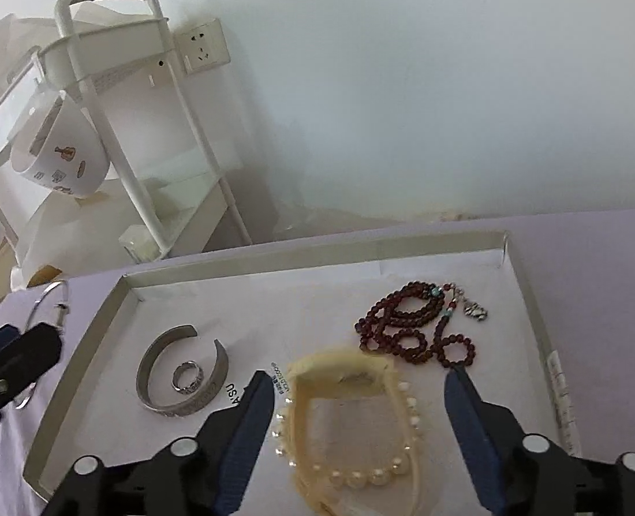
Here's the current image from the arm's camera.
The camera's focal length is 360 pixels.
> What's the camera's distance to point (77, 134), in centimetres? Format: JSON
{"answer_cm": 29.0}
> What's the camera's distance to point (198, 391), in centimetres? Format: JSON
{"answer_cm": 18.4}
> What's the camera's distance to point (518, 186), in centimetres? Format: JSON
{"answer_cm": 55.8}
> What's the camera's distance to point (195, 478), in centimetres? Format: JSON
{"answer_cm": 6.6}
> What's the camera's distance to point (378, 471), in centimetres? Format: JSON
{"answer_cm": 12.6}
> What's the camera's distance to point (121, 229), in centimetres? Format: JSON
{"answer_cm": 54.3}
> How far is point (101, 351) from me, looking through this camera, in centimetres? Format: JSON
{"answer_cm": 23.6}
